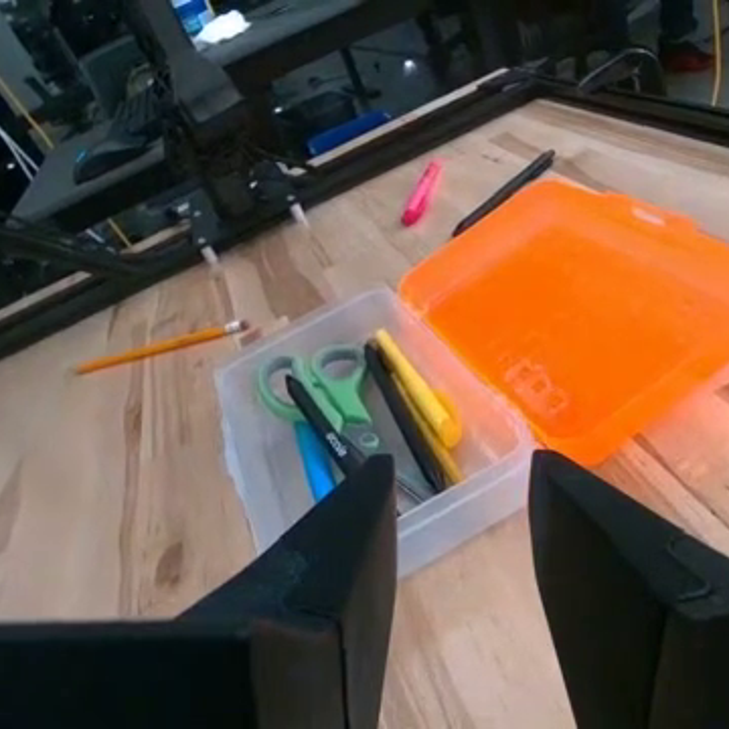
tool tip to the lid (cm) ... 30.7
